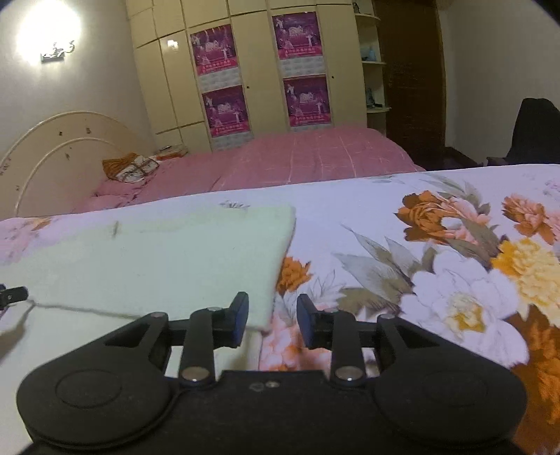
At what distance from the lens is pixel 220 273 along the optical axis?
0.845 ft

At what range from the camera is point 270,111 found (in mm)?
2301

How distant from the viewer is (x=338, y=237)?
11.14 inches

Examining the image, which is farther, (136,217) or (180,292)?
(136,217)

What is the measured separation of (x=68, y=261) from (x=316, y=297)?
36.6cm

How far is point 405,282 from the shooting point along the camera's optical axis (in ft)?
0.695

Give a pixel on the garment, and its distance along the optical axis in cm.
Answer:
(158,266), 28.4 cm

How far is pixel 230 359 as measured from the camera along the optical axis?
0.181 m

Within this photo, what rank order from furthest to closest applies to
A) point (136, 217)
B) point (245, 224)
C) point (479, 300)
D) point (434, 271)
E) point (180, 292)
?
point (136, 217) > point (245, 224) > point (180, 292) > point (434, 271) > point (479, 300)

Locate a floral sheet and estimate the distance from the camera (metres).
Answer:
[420, 273], 0.215 metres

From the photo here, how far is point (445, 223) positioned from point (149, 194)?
1.562m

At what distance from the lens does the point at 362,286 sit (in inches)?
8.63

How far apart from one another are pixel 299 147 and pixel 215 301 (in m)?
1.451

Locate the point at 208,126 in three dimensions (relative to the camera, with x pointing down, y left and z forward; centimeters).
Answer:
(-113.0, 65.8, 240.8)

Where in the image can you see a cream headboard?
[53, 147]

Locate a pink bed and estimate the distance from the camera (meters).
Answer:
[298, 161], 1.310 meters

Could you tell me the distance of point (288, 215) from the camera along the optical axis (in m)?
0.318

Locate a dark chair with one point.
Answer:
[532, 133]

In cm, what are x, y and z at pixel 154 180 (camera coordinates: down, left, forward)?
(-40.3, 83.5, 166.7)

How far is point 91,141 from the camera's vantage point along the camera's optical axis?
148.1cm

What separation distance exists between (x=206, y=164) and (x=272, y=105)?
3.365 ft

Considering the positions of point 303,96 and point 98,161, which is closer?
point 98,161
